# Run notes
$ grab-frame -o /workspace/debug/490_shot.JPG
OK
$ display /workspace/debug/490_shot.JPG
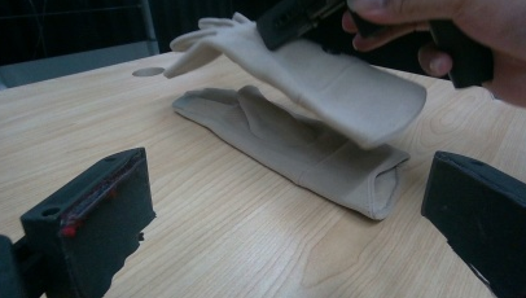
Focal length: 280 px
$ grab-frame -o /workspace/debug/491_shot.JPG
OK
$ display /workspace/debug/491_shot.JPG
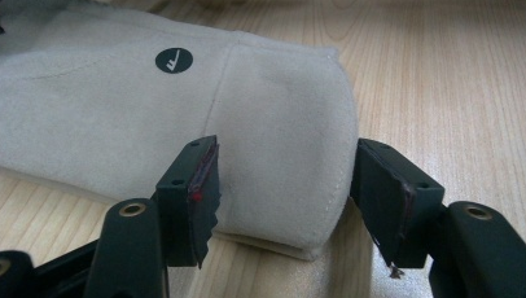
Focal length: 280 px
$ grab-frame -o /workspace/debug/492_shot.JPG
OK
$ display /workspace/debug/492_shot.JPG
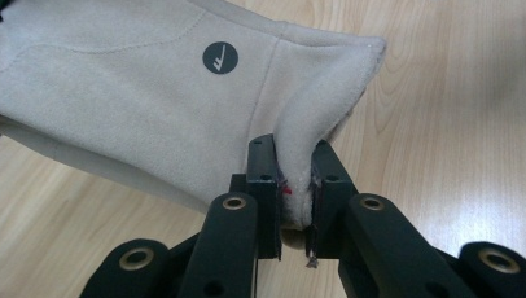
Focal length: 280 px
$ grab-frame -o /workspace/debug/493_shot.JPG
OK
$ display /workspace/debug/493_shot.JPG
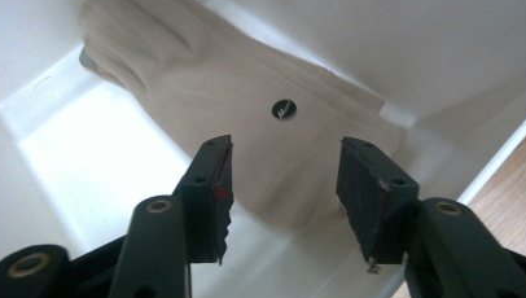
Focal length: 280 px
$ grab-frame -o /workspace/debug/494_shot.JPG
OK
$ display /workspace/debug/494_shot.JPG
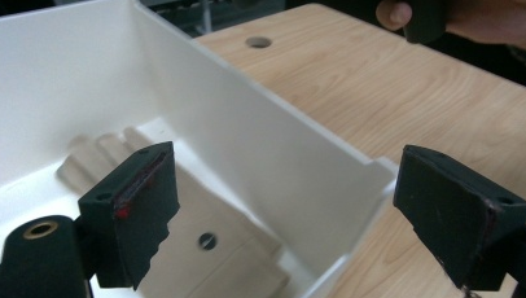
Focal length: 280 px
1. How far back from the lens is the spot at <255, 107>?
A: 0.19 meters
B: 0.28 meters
A: 0.19 meters
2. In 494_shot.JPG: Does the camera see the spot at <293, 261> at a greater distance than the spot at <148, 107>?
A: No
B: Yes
A: No
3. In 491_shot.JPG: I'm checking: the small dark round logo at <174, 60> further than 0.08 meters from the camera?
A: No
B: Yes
B: Yes
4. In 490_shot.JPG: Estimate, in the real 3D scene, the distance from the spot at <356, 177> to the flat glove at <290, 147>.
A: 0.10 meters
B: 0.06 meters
B: 0.06 meters
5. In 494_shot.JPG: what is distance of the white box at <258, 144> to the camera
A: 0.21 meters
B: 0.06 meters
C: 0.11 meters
A: 0.21 meters
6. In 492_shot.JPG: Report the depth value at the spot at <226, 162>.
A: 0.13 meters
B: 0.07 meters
A: 0.13 meters
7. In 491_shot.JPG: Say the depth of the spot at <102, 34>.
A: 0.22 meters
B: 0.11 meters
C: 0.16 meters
C: 0.16 meters
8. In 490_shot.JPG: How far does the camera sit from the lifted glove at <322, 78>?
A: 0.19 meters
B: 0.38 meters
A: 0.19 meters
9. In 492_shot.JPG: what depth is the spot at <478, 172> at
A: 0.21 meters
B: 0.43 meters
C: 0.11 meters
A: 0.21 meters
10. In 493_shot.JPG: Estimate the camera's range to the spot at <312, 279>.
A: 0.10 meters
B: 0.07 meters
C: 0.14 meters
C: 0.14 meters
